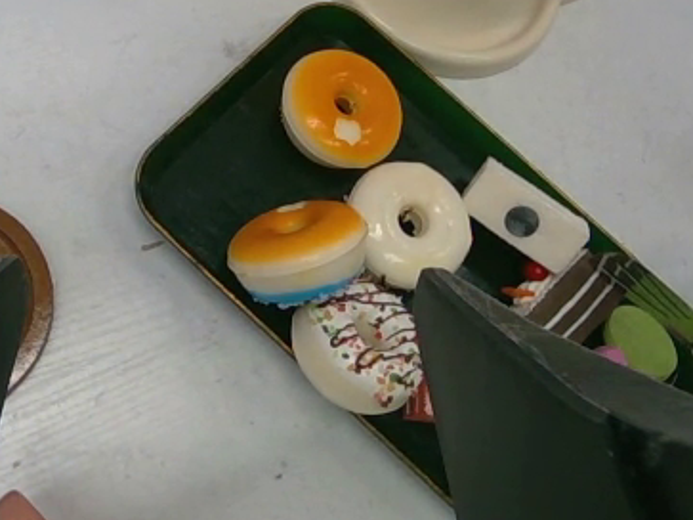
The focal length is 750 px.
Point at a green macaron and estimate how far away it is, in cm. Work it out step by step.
Location: (630, 329)
Opposite edges: (612, 313), (673, 374)
Span in pixels = sqrt((673 - 612)^2 + (374 - 313)^2) = 86 px
Real span: about 4.5 cm
Depth = focal length * real span / span in pixels = 750 * 4.5 / 86 = 39.2 cm
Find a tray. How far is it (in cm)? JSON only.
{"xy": [228, 165], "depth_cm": 41.6}
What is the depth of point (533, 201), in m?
0.40
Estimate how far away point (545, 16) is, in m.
0.48
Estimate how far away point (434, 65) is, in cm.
46.2
